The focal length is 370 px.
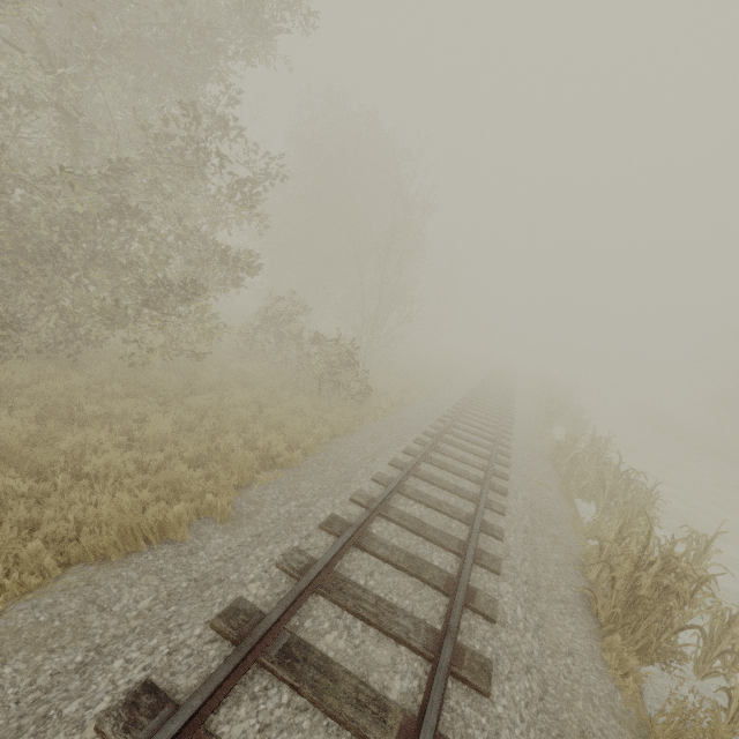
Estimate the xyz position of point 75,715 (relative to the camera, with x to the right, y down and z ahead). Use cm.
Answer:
(-201, 237, 253)

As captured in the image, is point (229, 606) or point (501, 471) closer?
point (229, 606)

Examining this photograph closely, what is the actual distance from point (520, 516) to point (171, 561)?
245 inches

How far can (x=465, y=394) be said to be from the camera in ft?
62.4

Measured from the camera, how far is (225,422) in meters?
8.63

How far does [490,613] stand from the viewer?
14.6 feet

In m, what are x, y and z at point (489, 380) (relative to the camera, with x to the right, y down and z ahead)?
(8.91, 0.82, 27.56)

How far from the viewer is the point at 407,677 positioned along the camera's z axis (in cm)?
345

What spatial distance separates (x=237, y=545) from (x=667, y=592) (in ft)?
19.7

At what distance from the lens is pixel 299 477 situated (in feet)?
22.1

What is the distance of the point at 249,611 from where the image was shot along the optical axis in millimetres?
3592

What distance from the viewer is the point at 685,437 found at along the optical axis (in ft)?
101

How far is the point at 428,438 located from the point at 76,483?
7878 millimetres

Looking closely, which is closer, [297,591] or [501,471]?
[297,591]

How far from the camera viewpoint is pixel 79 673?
9.39 ft

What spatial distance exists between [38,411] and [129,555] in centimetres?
502

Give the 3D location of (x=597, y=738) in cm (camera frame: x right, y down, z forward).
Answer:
(218, 353, 354)

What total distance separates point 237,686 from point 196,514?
8.29ft

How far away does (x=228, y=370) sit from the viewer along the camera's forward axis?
39.6 feet

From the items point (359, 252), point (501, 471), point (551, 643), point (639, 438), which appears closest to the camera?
point (551, 643)

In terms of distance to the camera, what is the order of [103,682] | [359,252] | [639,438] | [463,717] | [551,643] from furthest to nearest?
1. [639,438]
2. [359,252]
3. [551,643]
4. [463,717]
5. [103,682]

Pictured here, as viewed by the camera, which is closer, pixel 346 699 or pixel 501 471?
pixel 346 699

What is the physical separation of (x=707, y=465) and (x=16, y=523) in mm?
32362
